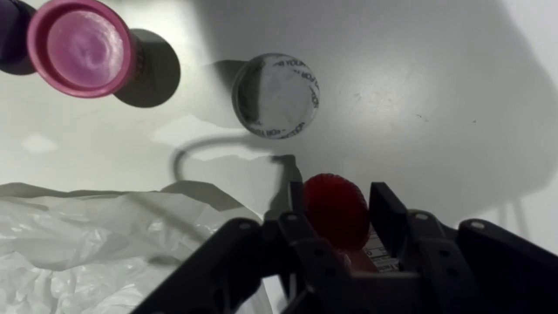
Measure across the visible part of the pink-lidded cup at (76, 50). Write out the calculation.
Actual size: about 5.2 cm
Endpoints: (41, 75), (121, 19)
Size in pixels = sqrt((121 - 41)^2 + (75 - 19)^2) = 98 px
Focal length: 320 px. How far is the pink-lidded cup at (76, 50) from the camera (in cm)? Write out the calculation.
Distance = focal length * actual size / size in pixels = 320 * 5.2 / 98 = 17.0 cm
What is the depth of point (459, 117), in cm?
25.1
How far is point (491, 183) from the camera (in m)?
0.265
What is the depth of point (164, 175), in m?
0.237
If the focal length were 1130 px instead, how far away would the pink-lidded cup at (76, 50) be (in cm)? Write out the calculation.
Distance = focal length * actual size / size in pixels = 1130 * 5.2 / 98 = 60.0 cm
